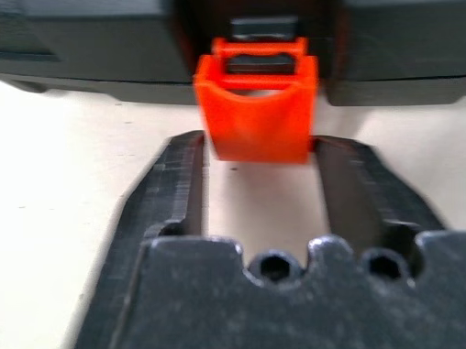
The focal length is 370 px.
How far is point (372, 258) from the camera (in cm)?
5.9
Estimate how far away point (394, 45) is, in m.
0.08
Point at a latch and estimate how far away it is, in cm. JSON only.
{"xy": [259, 113], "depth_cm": 8.9}
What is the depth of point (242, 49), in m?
0.09
